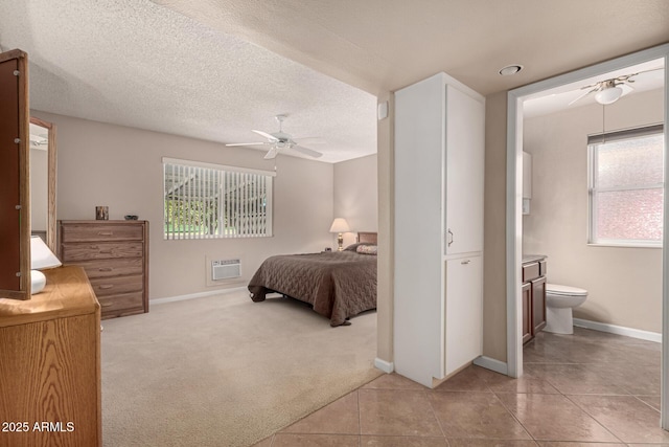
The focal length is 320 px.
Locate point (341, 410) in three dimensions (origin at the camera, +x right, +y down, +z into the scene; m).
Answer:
(0.04, 1.15, 1.95)

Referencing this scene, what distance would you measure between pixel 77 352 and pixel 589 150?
4.60m

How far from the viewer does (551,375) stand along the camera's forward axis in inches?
94.1

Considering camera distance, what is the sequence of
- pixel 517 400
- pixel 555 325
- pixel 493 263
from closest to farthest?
1. pixel 517 400
2. pixel 493 263
3. pixel 555 325

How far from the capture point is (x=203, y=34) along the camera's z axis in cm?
224

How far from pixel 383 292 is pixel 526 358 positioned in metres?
1.41

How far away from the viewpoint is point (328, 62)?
1.95 meters

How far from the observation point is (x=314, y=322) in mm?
3688

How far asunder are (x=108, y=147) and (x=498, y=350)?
16.6 feet

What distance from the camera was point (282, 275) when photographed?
435 centimetres

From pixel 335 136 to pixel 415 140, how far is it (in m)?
2.77

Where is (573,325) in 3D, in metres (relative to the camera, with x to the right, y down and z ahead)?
(2.66, 1.13, 3.51)

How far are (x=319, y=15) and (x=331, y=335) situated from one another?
9.16 ft

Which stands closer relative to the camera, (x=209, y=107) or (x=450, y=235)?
(x=450, y=235)

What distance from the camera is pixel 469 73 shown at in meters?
2.13

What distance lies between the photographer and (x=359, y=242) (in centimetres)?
605

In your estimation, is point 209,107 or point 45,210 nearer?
point 45,210

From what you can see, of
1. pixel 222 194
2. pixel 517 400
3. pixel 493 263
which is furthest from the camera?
pixel 222 194

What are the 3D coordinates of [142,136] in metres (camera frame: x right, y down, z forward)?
(-2.72, -1.23, 4.47)

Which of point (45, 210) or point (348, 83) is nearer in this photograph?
point (348, 83)

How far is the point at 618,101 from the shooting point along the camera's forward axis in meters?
3.27

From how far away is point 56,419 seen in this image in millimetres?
1112

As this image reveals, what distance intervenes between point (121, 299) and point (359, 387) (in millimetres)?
3330
